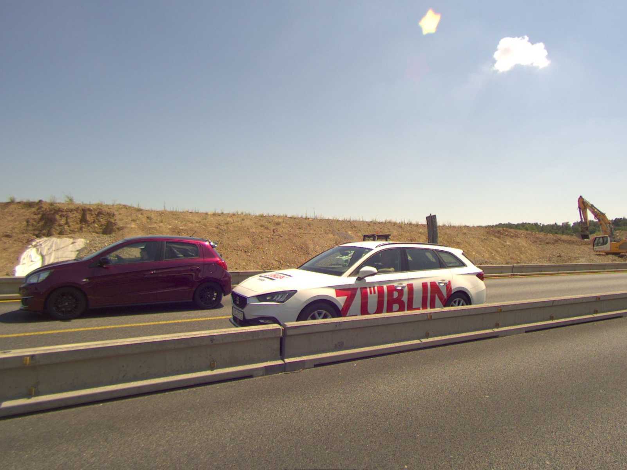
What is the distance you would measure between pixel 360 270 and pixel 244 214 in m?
38.9

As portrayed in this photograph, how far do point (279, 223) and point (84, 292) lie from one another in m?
36.9

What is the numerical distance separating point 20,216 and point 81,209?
5.53 meters

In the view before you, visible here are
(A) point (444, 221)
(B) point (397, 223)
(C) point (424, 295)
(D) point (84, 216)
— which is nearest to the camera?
(C) point (424, 295)

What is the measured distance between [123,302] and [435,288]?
5700 mm

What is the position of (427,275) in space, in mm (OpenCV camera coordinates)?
(1837, 618, 6132)

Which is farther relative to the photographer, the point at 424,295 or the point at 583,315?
the point at 583,315

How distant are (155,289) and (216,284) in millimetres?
1173

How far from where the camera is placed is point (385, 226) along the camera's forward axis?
51.1m

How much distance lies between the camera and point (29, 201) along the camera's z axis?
39.9m

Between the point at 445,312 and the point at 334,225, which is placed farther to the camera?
the point at 334,225

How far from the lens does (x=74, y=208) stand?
36577mm

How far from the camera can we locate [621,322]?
693 centimetres

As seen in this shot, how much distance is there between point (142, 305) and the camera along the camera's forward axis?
7941 mm

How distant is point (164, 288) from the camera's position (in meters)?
7.65

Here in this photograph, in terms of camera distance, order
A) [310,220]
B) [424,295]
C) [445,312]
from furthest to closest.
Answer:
[310,220], [424,295], [445,312]

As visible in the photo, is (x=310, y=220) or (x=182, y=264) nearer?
(x=182, y=264)

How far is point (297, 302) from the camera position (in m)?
5.45

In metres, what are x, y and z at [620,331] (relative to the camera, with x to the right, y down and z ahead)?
(5.08, 1.53, 6.17)

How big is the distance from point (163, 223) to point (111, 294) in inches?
1263

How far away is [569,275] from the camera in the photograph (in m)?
16.1

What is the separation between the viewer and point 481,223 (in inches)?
2465

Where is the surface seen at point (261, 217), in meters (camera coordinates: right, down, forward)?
(-5.80, -1.92, 44.01)
